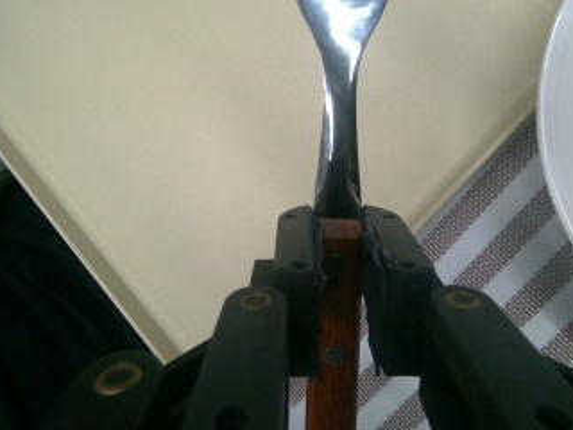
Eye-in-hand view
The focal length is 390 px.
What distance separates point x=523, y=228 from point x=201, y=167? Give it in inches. 6.6
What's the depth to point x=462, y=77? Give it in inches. 7.1
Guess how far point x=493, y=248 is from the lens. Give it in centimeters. 17.3
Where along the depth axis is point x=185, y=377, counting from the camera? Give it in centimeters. 6.5
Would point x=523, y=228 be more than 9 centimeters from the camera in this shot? Yes
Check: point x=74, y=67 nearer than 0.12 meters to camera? No
